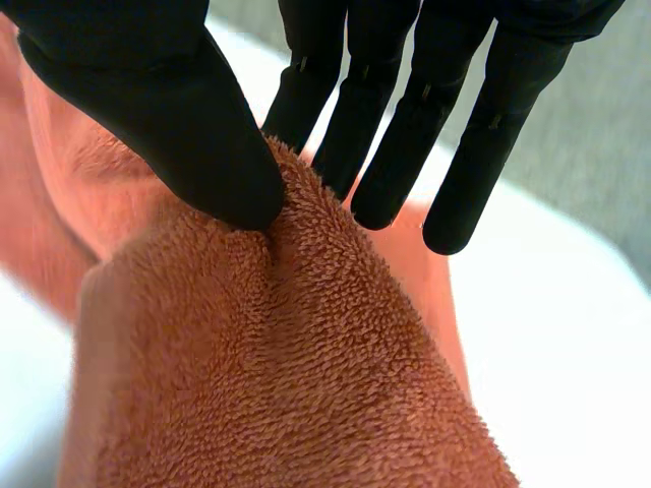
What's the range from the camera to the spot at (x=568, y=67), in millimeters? 513 mm
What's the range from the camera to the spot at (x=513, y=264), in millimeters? 348 mm
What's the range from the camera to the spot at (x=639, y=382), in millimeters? 290 mm
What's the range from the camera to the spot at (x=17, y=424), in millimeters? 212 mm
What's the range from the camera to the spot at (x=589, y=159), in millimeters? 549 mm
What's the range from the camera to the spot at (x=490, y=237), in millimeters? 374 mm
